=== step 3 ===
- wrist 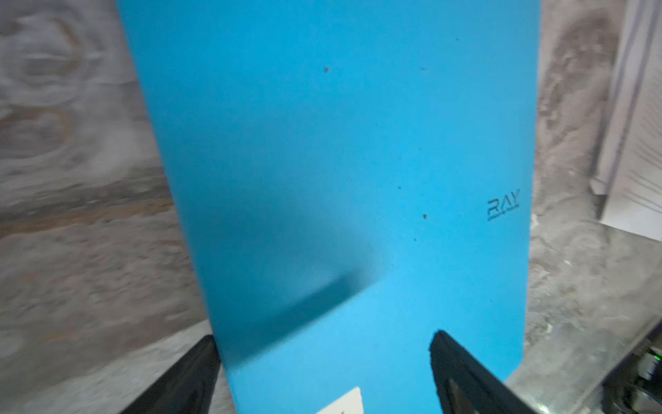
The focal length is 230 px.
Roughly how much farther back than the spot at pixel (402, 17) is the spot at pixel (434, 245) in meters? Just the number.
0.027

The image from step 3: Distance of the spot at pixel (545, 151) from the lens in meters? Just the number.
0.185

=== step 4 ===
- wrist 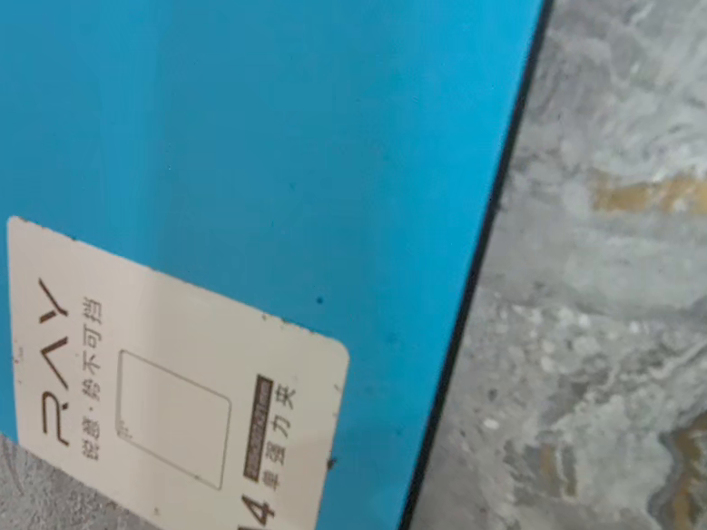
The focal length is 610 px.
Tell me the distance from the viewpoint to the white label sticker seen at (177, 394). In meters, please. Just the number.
0.119

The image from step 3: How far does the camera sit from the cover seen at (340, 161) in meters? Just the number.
0.101

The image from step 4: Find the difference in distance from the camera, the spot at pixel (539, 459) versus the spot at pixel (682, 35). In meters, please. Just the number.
0.028

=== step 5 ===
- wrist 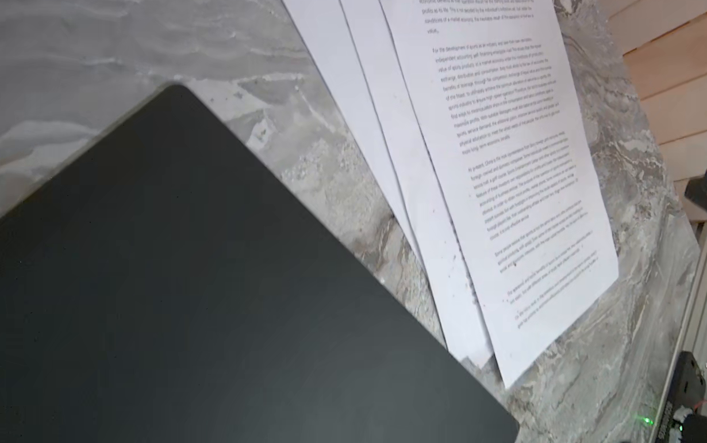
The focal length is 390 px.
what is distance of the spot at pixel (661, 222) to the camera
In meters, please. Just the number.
0.433

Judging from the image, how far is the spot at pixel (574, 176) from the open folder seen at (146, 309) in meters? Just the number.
0.356

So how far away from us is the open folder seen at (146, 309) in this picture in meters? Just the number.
0.184

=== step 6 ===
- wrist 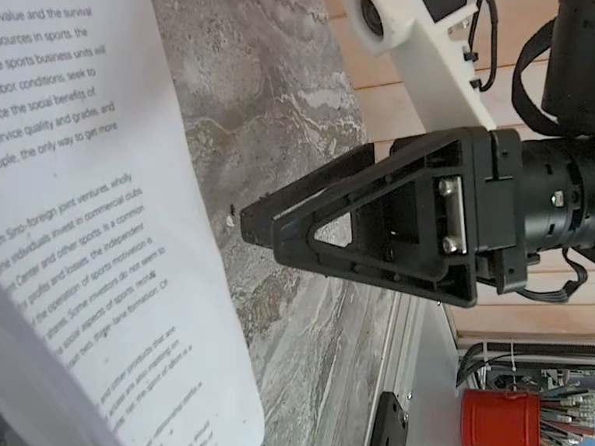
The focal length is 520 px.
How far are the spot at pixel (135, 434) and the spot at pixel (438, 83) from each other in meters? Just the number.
0.189

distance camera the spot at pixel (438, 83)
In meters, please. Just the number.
0.237

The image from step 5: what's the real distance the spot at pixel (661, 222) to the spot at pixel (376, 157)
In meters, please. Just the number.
0.419

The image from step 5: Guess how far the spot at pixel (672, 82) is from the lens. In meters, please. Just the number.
0.458

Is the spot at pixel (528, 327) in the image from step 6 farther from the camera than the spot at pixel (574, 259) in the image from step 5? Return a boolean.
true

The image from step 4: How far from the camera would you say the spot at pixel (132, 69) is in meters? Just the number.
0.104

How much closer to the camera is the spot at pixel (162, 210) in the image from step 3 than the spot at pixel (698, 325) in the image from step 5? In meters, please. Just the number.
0.354

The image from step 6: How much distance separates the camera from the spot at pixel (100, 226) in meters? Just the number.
0.214

